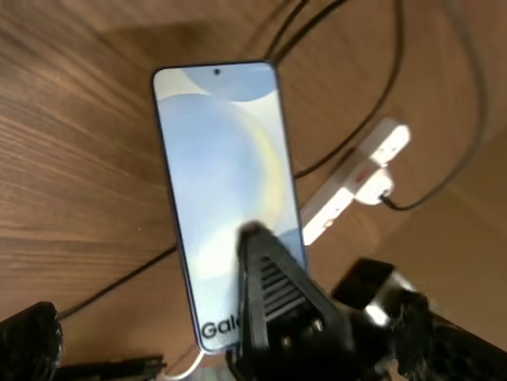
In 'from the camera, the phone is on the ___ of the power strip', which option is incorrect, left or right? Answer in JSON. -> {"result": "right"}
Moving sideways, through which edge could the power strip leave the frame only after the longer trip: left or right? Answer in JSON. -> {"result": "left"}
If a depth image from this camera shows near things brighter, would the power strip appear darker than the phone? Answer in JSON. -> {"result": "yes"}
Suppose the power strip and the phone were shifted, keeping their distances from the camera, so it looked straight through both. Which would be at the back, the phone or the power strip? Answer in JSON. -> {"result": "the power strip"}
